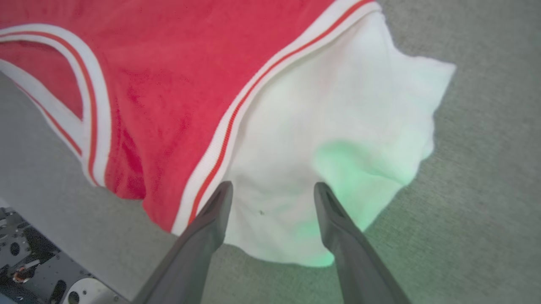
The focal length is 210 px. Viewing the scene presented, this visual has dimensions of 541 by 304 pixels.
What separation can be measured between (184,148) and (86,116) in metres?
0.064

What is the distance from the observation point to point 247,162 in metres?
0.113

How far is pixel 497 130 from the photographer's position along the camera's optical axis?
0.106 m

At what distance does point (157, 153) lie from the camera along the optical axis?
0.120m

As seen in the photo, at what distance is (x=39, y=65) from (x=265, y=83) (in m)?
0.158

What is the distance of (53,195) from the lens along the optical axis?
0.135 m

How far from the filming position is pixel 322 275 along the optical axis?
0.115 metres

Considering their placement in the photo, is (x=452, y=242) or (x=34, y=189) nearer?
(x=452, y=242)

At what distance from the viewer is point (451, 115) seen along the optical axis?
10.9 cm

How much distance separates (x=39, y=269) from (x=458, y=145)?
0.716 metres

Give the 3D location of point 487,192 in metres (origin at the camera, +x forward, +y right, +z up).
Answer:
(0.106, 0.115, -0.021)

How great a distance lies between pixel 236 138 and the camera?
0.116 metres

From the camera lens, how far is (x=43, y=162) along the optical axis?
5.37 inches

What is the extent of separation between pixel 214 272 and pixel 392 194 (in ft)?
0.360

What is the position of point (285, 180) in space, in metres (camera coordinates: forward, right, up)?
(0.113, 0.009, -0.016)

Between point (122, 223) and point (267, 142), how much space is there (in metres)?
0.104

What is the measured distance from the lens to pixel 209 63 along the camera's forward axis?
0.125m

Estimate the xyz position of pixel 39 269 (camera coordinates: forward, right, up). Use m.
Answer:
(0.417, -0.490, -0.251)

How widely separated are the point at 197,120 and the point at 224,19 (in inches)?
2.52
